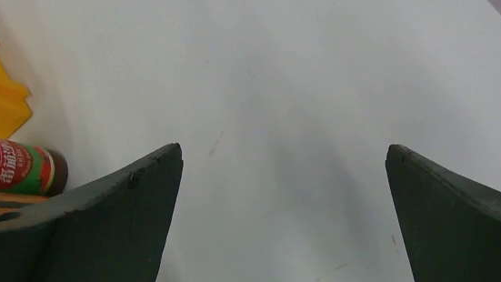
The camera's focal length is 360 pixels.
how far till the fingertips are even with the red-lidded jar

Approx. 5.8 cm.

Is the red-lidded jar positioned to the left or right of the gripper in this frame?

Confirmed: left.

